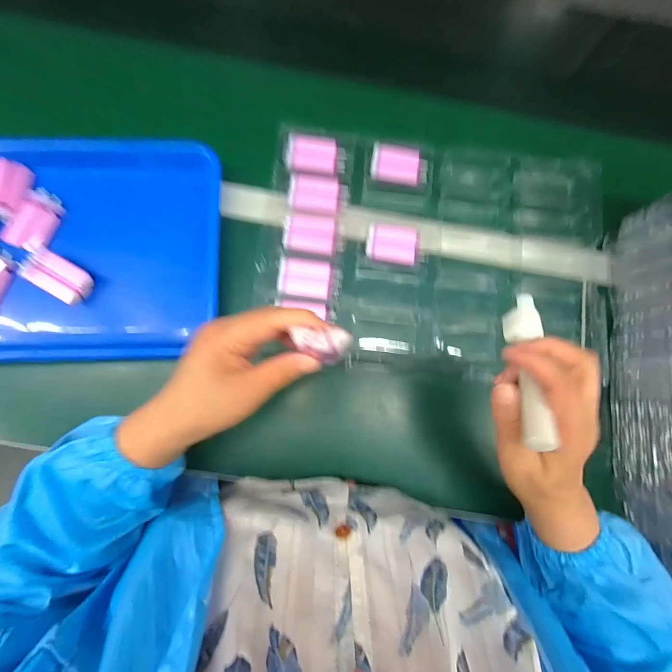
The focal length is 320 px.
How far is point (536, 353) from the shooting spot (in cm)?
23.7

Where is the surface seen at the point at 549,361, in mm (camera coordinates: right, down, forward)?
(154, 19, 232)

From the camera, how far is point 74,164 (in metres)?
0.393

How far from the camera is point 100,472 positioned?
0.743 feet

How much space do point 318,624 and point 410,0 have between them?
104.8cm

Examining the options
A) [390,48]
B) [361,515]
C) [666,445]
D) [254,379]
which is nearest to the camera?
[254,379]

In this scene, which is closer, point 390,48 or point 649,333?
point 649,333

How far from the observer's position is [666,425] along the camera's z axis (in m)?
0.318

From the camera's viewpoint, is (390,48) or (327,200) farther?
(390,48)

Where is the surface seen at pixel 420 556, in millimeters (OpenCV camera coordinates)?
(60, 158, 229)

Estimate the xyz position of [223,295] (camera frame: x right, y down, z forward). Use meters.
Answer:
(-0.130, -0.047, 0.372)

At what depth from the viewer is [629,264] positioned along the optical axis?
0.390 m

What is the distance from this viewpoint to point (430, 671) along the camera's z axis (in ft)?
0.574

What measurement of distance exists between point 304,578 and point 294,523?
0.123 feet

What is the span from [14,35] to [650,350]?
7.870 feet

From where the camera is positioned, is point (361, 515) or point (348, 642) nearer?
point (348, 642)

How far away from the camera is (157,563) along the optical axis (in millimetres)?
210

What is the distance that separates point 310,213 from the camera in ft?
1.255

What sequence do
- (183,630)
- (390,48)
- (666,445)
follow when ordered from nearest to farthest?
1. (183,630)
2. (666,445)
3. (390,48)

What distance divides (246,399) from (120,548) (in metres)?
0.163

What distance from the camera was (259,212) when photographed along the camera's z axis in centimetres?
38.5

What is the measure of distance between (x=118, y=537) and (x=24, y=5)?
2228mm

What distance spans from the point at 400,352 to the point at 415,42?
2.608 ft
